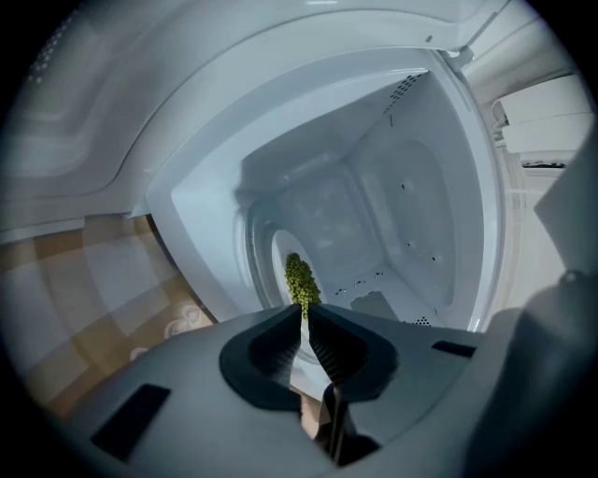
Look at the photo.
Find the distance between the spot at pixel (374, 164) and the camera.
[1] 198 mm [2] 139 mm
1

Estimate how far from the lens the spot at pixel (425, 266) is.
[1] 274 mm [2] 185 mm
2

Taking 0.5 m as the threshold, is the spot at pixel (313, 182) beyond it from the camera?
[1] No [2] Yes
1

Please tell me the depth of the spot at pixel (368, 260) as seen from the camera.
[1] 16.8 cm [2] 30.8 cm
2

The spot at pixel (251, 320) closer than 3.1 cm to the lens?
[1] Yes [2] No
2

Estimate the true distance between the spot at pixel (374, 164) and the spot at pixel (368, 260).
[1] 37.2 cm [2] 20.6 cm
2

